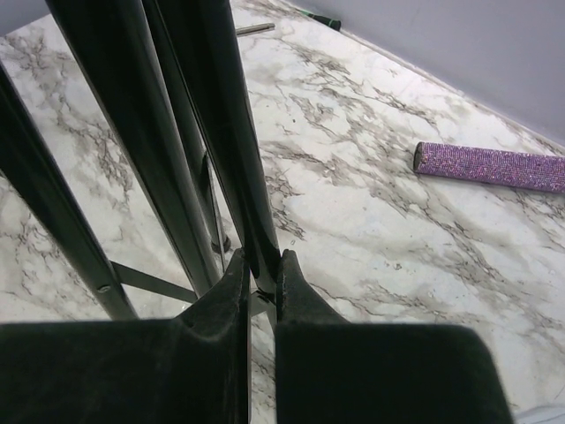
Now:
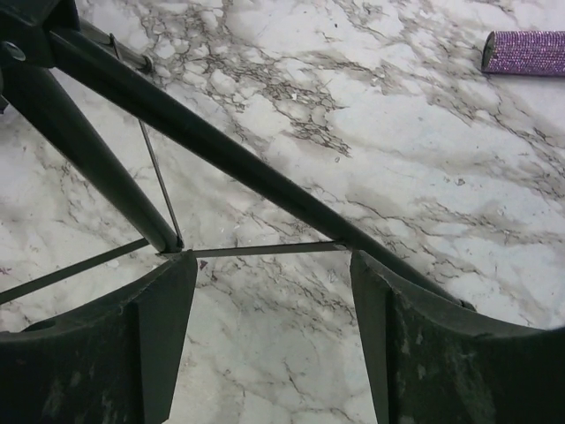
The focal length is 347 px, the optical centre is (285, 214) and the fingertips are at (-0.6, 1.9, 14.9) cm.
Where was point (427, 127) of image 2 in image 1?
[370, 216]
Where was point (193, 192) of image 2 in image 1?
[156, 267]
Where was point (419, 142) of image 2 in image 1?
[364, 229]
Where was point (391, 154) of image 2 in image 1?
[340, 239]
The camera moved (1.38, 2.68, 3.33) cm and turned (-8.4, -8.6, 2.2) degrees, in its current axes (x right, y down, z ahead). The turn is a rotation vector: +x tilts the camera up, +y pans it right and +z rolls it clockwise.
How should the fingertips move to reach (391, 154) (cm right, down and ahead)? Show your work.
Match in image 1: (340, 239)
Lens distortion: small
With the camera's turn undone = (340, 239) rotated by (8.4, 8.6, -2.2) degrees = (395, 185)
Shift in y = 185 - 154 = 31 px
Pixels from centre = 185 - 214 = -29 px
Depth = (focal length · move down - pixels from centre · move ahead) / shift = (347 · 2.68 - (-29) · 3.33) / 31 = (929.96 - (-96.57)) / 31 = 1026.53 / 31 = 33.1 cm
Right of the camera = (x - centre x) · depth / focal length = (391 - 285) · 33.1 / 347 = 10.1 cm
Down from the camera = (y - centre y) · depth / focal length = (154 - 214) · 33.1 / 347 = -5.7 cm
From the fingertips = (right, down, depth) - fingertips = (10.1, -5.7, 33.1) - (-0.6, 1.9, 14.9) = (10.7, -7.6, 18.2) cm
Is that point where the fingertips would close? no
